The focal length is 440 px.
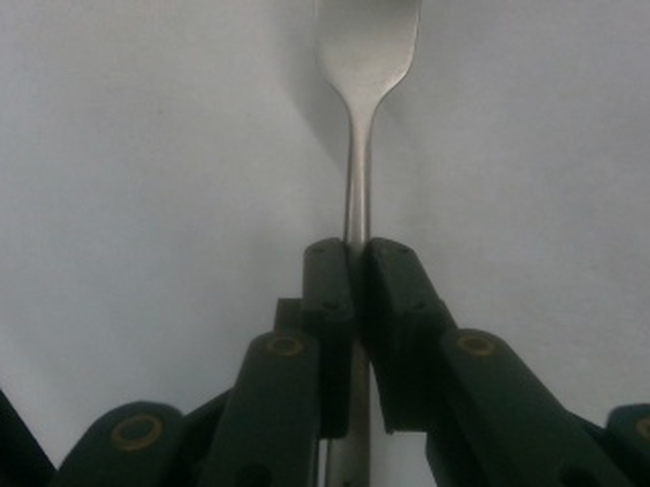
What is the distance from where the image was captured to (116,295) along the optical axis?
13.1 centimetres

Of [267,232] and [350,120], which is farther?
[267,232]

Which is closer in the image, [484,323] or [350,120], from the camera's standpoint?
[350,120]

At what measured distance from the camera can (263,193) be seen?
12.7 cm

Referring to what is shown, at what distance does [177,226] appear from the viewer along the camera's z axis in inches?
5.07

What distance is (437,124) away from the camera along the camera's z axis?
0.125 meters

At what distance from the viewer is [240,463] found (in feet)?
0.154

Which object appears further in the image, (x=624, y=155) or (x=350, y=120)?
(x=624, y=155)

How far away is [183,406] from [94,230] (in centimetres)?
5.9

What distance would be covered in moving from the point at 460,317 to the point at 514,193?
3.8cm

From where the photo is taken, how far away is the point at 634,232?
4.90 inches

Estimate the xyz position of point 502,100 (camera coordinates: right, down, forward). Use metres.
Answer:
(0.050, -0.040, 0.124)

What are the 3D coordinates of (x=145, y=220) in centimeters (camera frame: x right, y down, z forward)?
(-5.3, -0.7, 12.9)

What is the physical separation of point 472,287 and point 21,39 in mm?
151

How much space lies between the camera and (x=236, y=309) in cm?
13.0

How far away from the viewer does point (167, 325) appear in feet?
0.428
